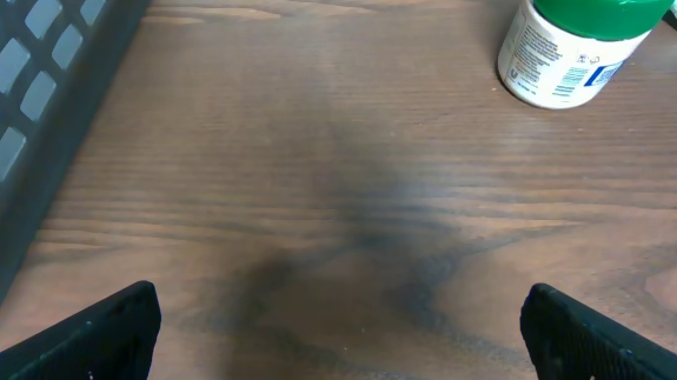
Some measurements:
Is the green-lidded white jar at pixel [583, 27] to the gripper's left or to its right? right
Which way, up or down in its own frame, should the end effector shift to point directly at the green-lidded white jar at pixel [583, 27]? up
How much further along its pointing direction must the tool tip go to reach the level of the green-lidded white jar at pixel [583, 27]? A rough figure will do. 5 inches
